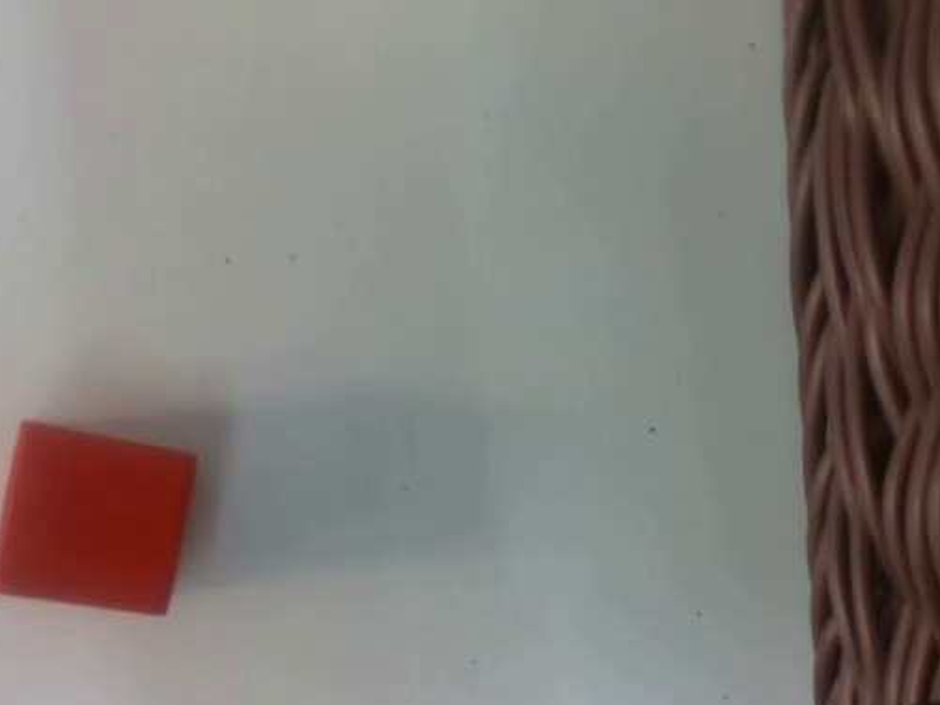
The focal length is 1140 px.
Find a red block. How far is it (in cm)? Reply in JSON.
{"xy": [92, 515], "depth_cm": 20.2}
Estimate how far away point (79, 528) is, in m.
0.201
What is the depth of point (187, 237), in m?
0.237
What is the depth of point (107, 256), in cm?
23.0
